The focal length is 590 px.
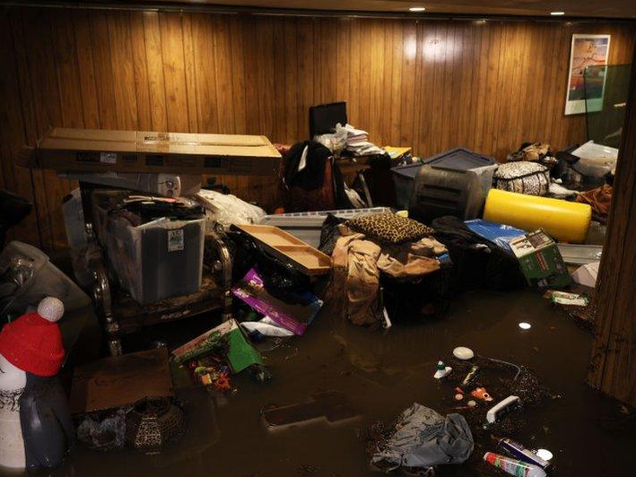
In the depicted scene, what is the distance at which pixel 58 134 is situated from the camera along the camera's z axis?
3702 mm

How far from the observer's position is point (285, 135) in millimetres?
6151

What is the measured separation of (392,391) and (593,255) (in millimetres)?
2561

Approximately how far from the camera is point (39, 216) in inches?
198

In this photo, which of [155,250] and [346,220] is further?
[346,220]

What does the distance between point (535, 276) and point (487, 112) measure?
3.77 meters

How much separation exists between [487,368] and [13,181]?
3.97 meters

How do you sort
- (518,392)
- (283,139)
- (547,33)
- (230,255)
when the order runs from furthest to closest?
1. (547,33)
2. (283,139)
3. (230,255)
4. (518,392)

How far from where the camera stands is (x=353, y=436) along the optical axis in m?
2.76

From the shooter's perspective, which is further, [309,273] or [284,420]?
[309,273]

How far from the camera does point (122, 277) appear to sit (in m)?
3.54

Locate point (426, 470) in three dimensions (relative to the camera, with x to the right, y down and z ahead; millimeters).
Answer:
(462, 987, 2518)

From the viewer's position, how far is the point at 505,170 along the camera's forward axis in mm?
6075

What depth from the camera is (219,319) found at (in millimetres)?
3931

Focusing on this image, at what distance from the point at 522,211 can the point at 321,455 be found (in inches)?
122

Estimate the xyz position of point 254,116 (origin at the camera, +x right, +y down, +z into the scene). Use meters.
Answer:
(-0.64, -1.23, 5.92)

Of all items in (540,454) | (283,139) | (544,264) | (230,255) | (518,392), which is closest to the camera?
(540,454)

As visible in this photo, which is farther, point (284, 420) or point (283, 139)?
point (283, 139)

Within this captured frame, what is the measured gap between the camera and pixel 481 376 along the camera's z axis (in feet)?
10.7

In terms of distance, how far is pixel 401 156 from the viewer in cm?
621

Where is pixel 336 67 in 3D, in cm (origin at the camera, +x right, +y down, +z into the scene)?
(20, -182, 628)

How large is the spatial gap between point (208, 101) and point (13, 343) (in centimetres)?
365

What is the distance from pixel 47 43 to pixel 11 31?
267 mm
